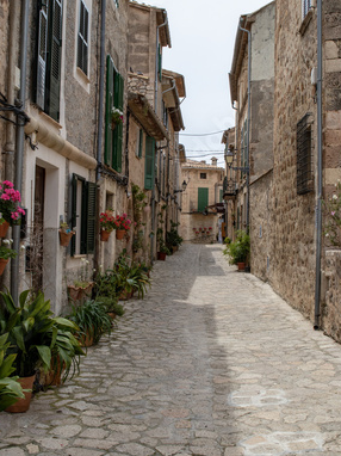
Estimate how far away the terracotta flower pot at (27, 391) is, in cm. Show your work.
Edges: (30, 376), (16, 413)
Physical span ≈ 32.2 cm
Span in the image = √((30 − 16)² + (413 − 376)²) = 40 px
Focal length ≈ 540 px
Depth = focal length × physical span / span in the image = 540 × 32.2 / 40 = 434.7 cm
